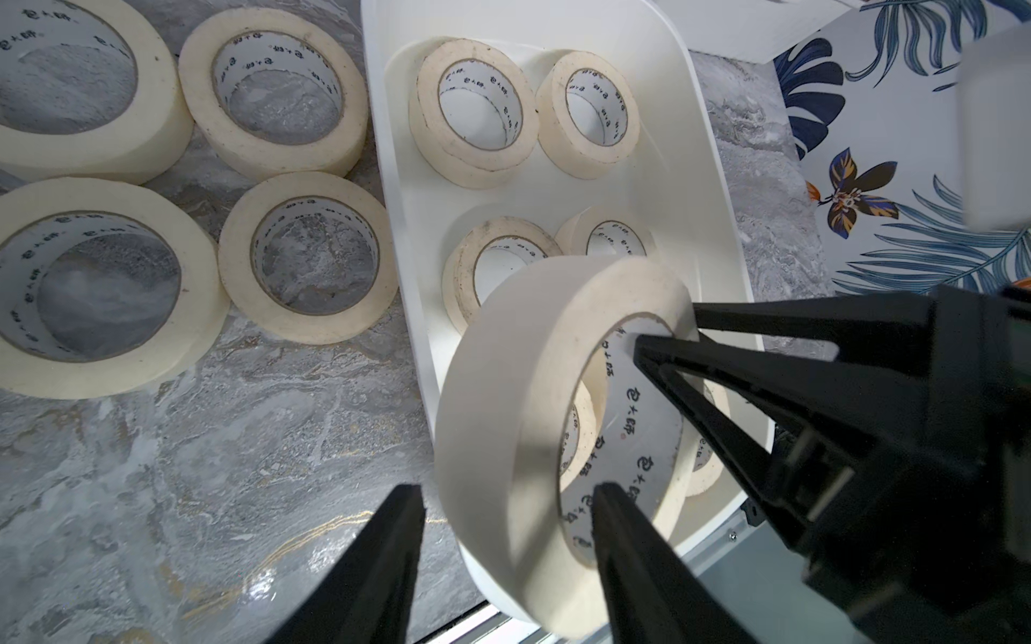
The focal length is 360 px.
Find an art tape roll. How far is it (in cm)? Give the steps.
Pixel: (463, 65)
Edge pixels: (430, 164), (513, 62)
Span in pixels = sqrt((513 - 430)**2 + (164 - 62)**2) = 132 px
Physical span ~ 12.0 cm
Depth = focal length * physical span / span in pixels = 360 * 12.0 / 132 = 32.7 cm
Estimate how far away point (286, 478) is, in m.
0.25
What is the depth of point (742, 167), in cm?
52.8
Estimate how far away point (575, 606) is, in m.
0.11
